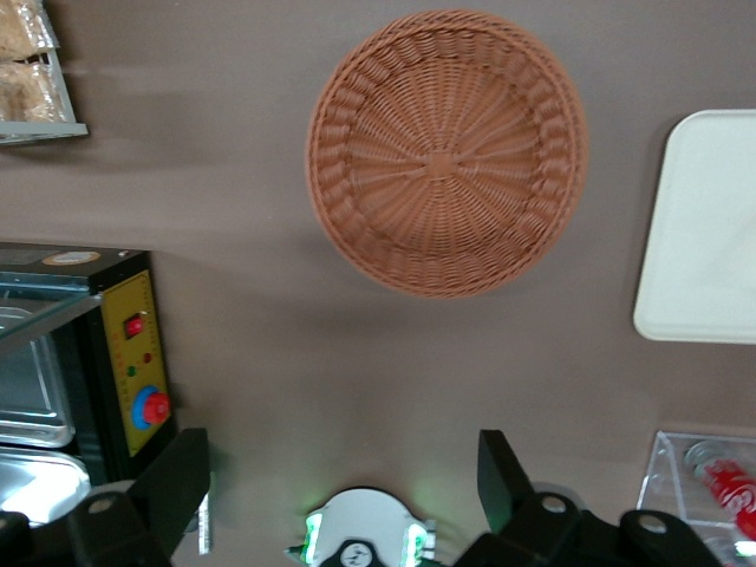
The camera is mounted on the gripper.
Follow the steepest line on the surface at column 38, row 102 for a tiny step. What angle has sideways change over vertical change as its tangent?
75 degrees

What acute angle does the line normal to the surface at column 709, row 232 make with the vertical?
0 degrees

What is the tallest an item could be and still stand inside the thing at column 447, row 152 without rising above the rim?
48 millimetres

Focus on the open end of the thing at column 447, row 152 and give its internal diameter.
274 millimetres

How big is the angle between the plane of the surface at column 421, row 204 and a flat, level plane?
2 degrees

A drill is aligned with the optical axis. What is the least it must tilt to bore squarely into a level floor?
20 degrees

